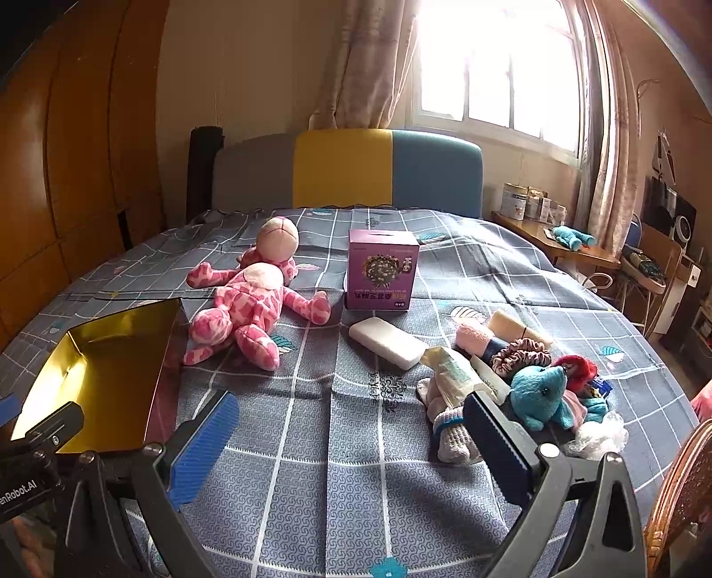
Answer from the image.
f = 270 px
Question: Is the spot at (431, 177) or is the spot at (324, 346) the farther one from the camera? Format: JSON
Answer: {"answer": "spot at (431, 177)"}

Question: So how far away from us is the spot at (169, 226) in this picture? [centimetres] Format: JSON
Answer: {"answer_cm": 129.2}

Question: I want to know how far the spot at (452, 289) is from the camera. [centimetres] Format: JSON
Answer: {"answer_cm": 51.0}

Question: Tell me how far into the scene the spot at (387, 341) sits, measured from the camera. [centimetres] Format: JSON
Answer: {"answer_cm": 34.8}

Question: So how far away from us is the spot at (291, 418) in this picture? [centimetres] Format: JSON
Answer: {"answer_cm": 26.3}

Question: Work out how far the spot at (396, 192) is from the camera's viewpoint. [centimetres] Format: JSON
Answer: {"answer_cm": 93.7}

